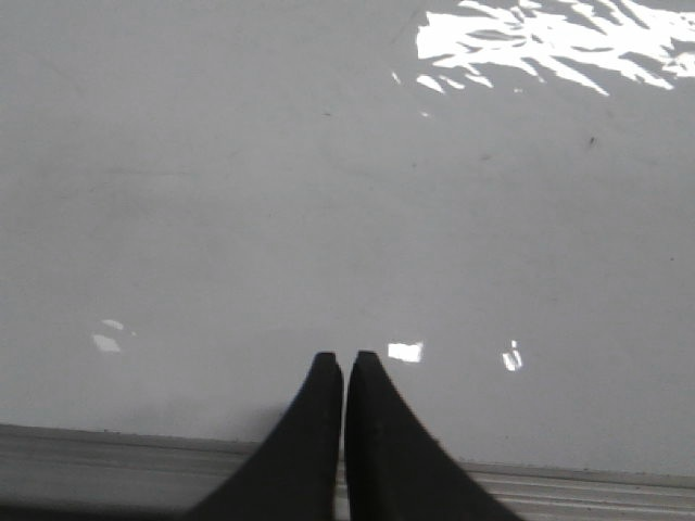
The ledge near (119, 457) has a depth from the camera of 6.1 in.
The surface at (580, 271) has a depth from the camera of 6.3 in.
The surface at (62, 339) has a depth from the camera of 6.3 in.
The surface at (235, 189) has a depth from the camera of 6.5 in.
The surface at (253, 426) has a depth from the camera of 6.2 in.
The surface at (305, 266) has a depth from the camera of 6.4 in.
